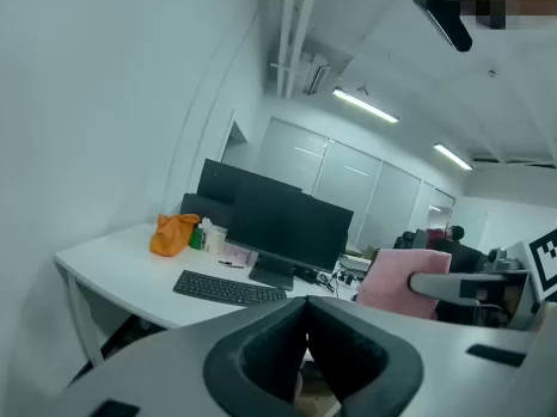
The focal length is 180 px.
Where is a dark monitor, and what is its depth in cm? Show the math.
Position in the image: (291, 227)
Endpoints: (231, 223), (338, 253)
Size in pixels = √((338 - 231)² + (253 - 223)²) = 111 px
Physical size ≈ 52.2 cm
Distance = focal length · physical size / size in pixels = 180 · 52.2 / 111 = 84.6 cm
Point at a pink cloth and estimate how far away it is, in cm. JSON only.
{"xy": [384, 289], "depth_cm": 20.5}
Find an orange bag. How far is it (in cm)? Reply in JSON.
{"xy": [171, 235], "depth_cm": 66.5}
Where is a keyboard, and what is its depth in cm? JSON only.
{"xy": [195, 284], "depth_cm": 55.2}
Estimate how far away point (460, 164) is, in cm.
341.7
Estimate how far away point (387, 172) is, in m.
3.638
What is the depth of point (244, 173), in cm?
101.0
